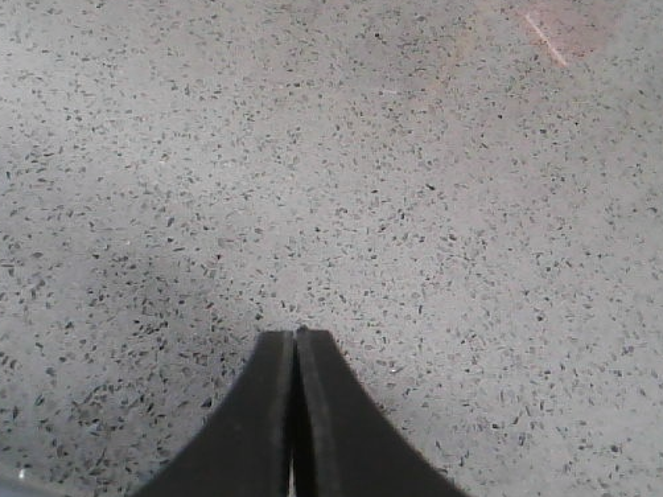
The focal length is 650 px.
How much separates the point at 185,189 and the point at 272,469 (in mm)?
183

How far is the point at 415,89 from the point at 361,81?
27 mm

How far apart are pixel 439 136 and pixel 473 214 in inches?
1.58

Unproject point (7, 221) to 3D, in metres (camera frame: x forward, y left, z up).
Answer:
(0.217, 0.111, 0.009)

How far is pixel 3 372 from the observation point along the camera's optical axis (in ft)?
0.646

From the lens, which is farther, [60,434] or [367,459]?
[60,434]

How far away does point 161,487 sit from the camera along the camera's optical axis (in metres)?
0.070

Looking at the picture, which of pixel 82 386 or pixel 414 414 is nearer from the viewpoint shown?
pixel 82 386

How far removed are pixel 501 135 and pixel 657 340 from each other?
108mm

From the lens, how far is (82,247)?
0.221 metres

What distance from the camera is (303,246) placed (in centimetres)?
24.7

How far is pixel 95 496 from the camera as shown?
0.191 meters

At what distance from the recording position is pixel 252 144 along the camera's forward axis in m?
0.261

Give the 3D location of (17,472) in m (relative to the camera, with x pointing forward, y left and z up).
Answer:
(0.188, 0.091, -0.065)

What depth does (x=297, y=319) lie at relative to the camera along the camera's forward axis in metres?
0.234

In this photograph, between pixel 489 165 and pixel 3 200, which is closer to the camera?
pixel 3 200

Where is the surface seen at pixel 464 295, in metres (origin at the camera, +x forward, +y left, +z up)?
(0.259, -0.052, -0.018)

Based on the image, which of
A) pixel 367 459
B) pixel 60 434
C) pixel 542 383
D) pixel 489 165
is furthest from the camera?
pixel 489 165

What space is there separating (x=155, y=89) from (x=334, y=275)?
0.105m

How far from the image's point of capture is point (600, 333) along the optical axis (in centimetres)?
27.0

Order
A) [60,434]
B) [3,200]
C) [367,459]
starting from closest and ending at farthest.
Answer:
[367,459] < [60,434] < [3,200]

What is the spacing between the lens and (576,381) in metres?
0.256

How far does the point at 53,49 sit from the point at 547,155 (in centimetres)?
22.1
